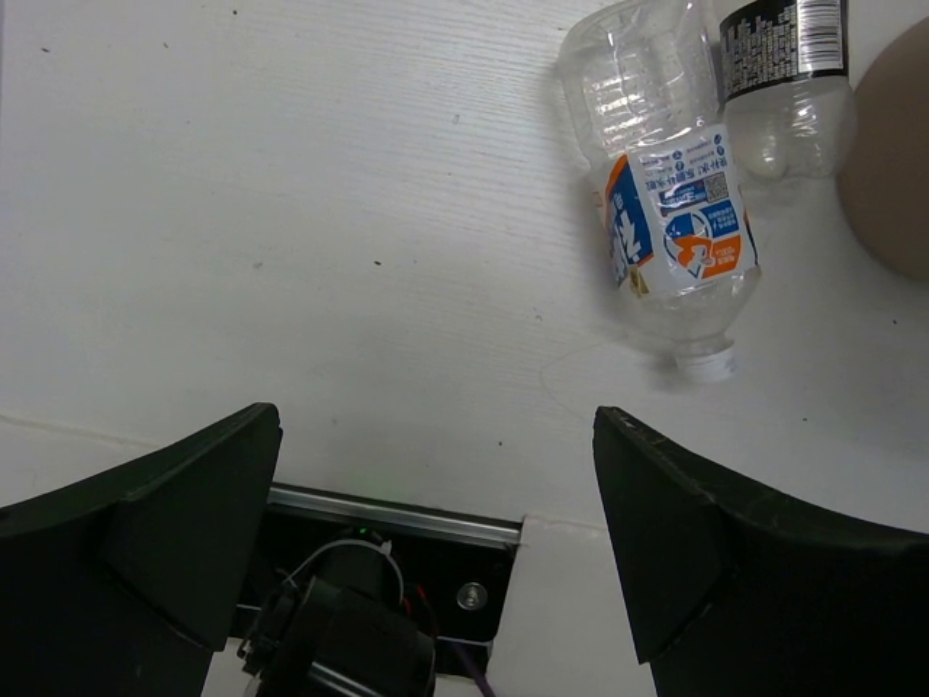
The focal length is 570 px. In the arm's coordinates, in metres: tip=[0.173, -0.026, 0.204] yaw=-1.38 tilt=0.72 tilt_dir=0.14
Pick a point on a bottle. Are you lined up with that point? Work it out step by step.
Bottle: at (633, 64)
Going straight down, the gripper lands at: (431, 326)
Gap right in the picture ~ 0.097 m
Gap up in the picture ~ 0.133 m
Picture right, in the arm's axes = (cos(yaw), sin(yaw)) = (cos(-1.38), sin(-1.38)) = (0.190, -0.982)
Picture up, in the arm's axes = (-sin(yaw), cos(yaw)) = (0.982, 0.190)
Move = gap right * picture right + gap up * picture up = 0.097 * (0.190, -0.982) + 0.133 * (0.982, 0.190) = (0.149, -0.070) m
Target = tip + move = (0.173, -0.026) + (0.149, -0.070) = (0.322, -0.096) m
Length of the move = sqrt(0.149**2 + (-0.070)**2) = 0.165 m
Lined up (within 0.02 m)? 0.165 >= 0.02, so no
